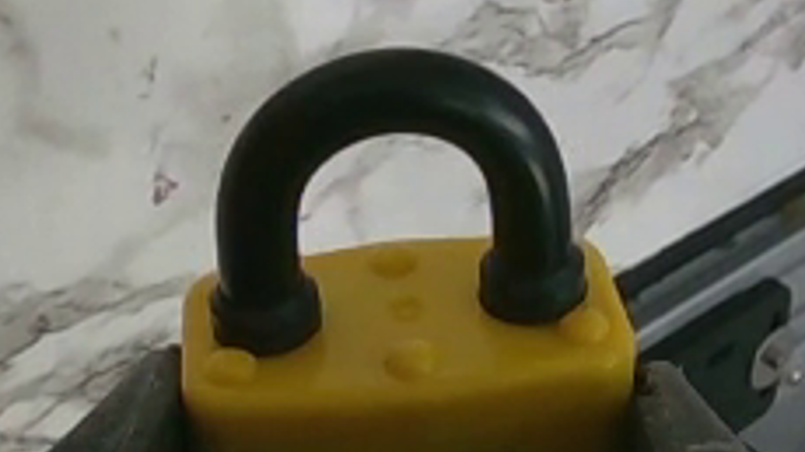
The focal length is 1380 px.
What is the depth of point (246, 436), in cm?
12.7
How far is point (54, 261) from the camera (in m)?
0.317
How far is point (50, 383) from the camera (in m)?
0.332
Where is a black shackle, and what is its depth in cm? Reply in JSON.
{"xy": [397, 89], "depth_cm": 12.1}
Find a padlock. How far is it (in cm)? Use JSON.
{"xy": [407, 411], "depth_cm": 12.7}
